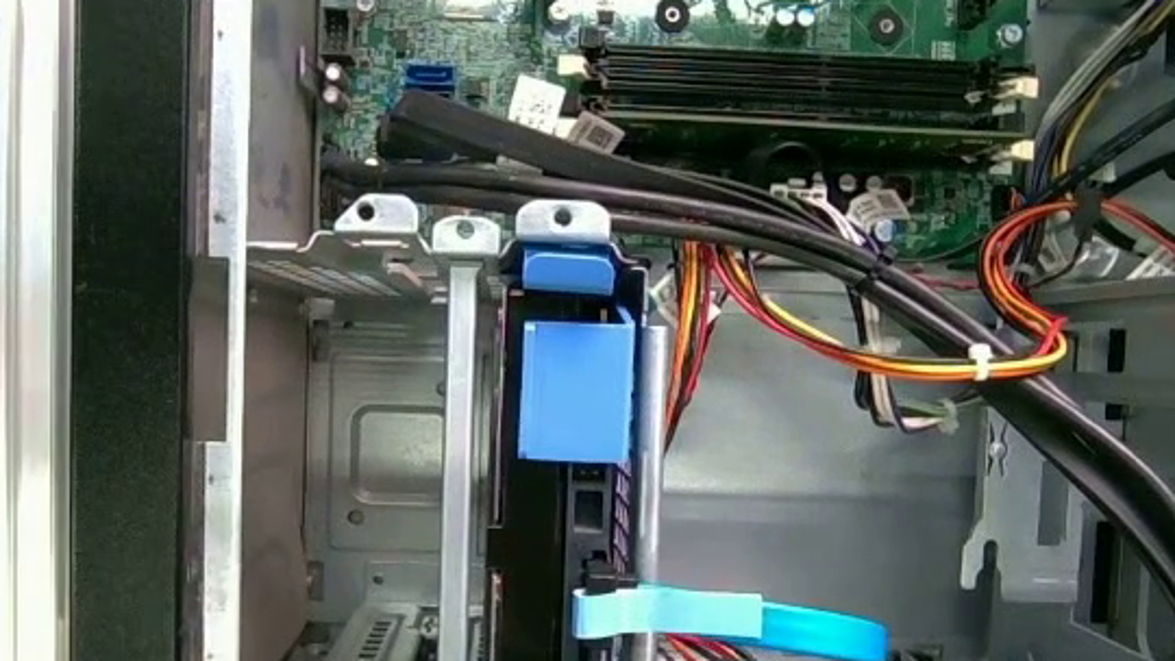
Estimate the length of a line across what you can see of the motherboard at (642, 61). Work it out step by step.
Physical size ≈ 23.9 cm
Opposite edges: (325, 61), (1023, 61)
Apparent size = 1023 - 325 = 698 px
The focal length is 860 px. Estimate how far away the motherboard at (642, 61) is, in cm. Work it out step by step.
Depth = focal length · physical size / apparent size = 860 · 23.9 / 698 = 29.4 cm
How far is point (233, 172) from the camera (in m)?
0.146
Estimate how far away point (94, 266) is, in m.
0.140
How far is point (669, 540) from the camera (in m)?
0.318
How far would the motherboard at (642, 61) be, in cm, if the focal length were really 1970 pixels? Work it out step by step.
Depth = focal length · physical size / apparent size = 1970 · 23.9 / 698 = 67.5 cm
